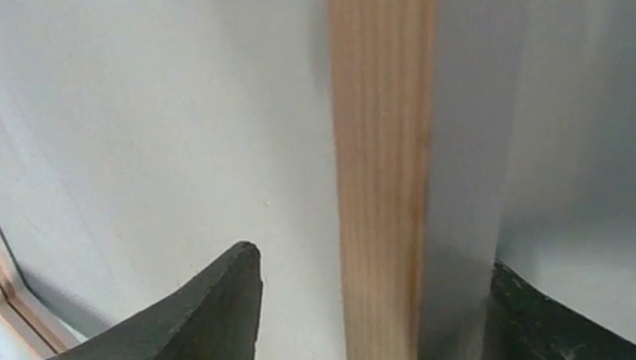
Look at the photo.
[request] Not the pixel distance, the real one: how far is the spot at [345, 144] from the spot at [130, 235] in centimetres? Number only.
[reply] 19.0
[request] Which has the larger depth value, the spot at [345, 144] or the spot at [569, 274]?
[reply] spot at [569, 274]
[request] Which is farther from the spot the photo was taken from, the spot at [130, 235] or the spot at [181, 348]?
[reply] spot at [130, 235]
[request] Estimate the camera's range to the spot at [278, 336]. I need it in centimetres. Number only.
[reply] 23.1
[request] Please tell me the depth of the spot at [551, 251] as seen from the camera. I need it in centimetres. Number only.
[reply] 13.1
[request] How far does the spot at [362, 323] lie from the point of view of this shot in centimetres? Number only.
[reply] 11.7
